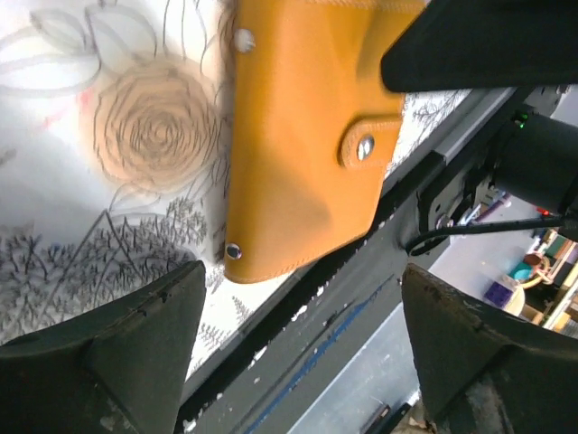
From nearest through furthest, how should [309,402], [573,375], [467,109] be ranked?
[573,375]
[467,109]
[309,402]

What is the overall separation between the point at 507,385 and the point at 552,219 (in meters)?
0.236

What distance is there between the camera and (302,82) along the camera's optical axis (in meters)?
0.121

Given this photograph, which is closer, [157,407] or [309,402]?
[157,407]

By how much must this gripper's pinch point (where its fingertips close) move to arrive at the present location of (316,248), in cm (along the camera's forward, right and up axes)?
(2.3, 0.8, 0.7)

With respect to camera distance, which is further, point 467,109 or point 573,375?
point 467,109

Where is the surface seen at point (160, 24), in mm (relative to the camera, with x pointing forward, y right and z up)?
(102, -33, 50)

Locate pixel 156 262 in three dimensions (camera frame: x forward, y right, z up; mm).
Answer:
(138, -46, -16)

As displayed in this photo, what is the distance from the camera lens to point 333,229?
0.173 m

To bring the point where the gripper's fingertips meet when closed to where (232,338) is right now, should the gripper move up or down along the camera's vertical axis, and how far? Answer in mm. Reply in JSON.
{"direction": "down", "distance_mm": 42}

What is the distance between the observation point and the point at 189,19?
10.6 centimetres

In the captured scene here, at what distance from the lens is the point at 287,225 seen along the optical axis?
150 mm

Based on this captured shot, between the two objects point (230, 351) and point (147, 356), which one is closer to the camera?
point (147, 356)

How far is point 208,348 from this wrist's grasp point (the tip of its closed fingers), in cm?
6.8

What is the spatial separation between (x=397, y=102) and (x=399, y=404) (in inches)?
20.75

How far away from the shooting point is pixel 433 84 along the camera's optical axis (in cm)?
11.7

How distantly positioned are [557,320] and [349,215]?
13.376ft

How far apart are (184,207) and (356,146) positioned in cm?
6.9

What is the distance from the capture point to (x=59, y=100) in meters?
0.095

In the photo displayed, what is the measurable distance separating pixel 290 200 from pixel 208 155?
0.111ft

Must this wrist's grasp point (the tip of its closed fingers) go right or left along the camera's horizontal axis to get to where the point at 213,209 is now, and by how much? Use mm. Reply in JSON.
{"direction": "left", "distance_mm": 32}

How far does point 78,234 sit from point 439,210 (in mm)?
231

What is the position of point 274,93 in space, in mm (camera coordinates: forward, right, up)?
(116, -4, 37)

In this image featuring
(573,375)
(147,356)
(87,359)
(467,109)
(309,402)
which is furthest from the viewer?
(309,402)

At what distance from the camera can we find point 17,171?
0.316ft

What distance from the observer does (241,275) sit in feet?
0.498

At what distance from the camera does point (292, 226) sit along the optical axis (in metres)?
0.152
